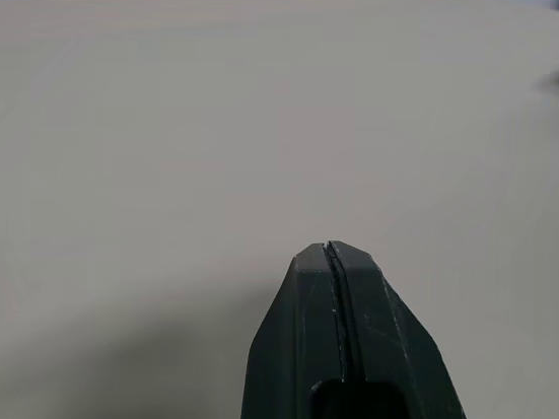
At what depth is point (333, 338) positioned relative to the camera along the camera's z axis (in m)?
0.062

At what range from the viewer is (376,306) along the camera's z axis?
6.8 centimetres

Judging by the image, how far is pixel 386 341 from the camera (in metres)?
0.062

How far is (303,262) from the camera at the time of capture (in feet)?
0.265

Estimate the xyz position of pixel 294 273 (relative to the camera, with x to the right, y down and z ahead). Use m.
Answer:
(0.003, 0.012, 0.077)

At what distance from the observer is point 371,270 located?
0.076 metres

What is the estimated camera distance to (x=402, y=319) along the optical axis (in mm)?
66

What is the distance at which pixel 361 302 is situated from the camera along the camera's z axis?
0.068 m

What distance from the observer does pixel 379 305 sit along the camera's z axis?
6.8 cm

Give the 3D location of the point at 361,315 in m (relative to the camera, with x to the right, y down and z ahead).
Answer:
(0.014, 0.018, 0.065)

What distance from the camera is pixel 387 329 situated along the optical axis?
0.064 meters

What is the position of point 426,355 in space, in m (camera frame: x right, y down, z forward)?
(0.023, 0.023, 0.061)
